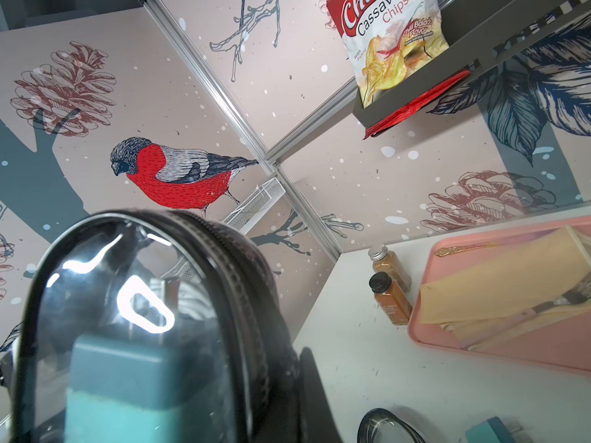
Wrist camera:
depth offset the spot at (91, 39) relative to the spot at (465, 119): 8.5 cm.
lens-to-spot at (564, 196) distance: 49.2 cm.
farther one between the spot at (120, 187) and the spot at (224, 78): The spot at (224, 78).
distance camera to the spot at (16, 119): 49.3 cm.
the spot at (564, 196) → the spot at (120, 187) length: 95.2 cm.
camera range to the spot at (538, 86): 43.1 cm.
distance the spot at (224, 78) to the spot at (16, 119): 47.8 cm.
